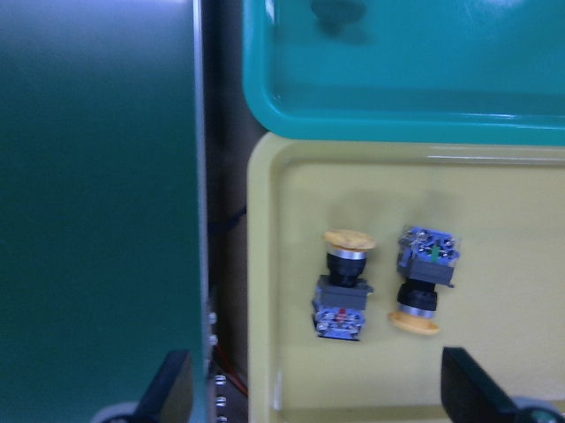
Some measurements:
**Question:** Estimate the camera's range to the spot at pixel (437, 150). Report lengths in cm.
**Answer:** 30 cm

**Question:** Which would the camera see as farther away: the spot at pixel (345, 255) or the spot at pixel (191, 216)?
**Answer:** the spot at pixel (345, 255)

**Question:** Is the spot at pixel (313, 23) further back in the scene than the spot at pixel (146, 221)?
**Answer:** yes

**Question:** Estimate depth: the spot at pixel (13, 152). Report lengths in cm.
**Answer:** 22 cm

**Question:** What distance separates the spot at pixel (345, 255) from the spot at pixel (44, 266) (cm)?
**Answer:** 19 cm

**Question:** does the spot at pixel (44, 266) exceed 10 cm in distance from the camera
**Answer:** yes

